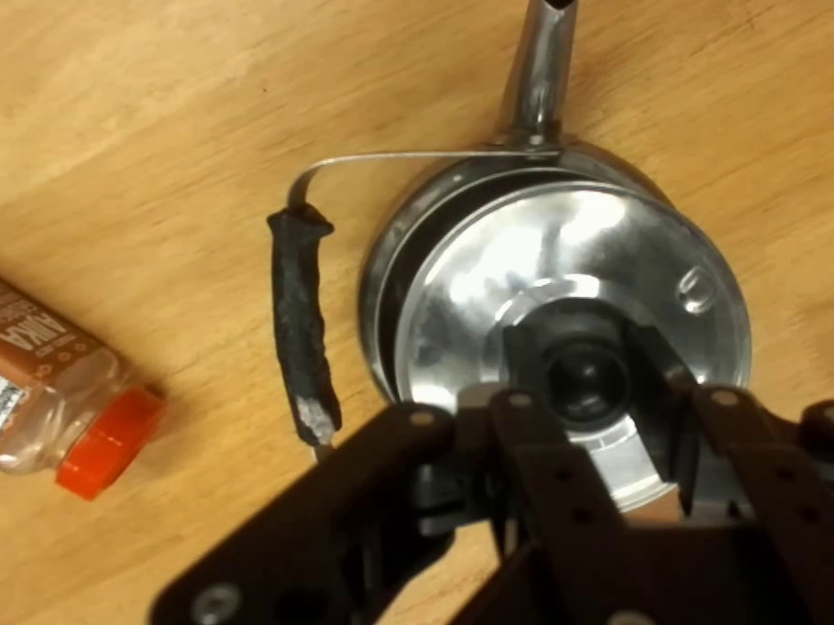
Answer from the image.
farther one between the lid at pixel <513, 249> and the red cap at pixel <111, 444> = the red cap
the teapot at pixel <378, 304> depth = 0.190 meters
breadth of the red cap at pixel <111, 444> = 0.018 meters
